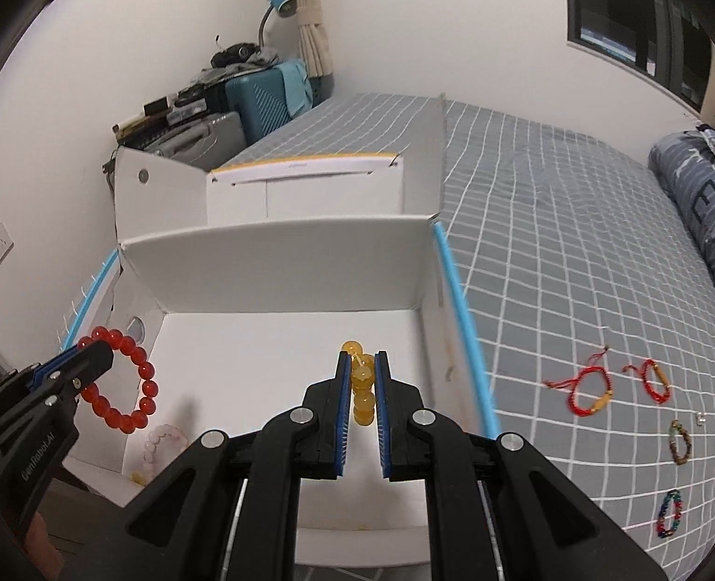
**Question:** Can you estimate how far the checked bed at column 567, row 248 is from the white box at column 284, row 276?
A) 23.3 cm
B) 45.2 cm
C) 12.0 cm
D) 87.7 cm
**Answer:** B

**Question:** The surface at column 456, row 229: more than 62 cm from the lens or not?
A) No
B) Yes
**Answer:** A

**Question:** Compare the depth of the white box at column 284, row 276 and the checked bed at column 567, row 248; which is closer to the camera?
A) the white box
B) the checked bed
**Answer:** A

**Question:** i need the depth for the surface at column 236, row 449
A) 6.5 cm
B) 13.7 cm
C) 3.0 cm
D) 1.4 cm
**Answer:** A

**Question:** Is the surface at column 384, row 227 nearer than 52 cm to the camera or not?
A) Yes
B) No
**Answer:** A

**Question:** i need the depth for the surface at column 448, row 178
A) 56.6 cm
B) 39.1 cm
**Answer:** A

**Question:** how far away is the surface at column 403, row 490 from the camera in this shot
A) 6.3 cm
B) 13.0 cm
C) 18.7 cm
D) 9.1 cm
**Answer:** C

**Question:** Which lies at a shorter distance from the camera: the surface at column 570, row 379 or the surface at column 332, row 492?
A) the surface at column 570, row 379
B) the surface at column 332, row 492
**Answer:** B

